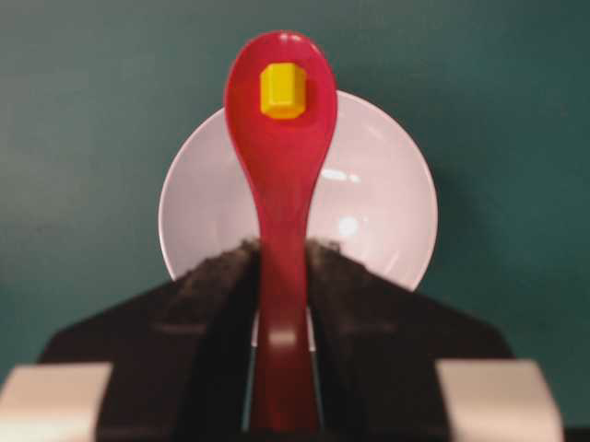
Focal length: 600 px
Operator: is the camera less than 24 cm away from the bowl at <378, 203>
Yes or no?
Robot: no
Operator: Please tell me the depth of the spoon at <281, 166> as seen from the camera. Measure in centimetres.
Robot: 16.4
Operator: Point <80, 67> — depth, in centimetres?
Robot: 43.6
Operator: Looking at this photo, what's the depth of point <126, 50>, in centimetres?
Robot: 43.7
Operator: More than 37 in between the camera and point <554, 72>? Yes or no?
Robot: no
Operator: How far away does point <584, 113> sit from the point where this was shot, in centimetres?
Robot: 39.5
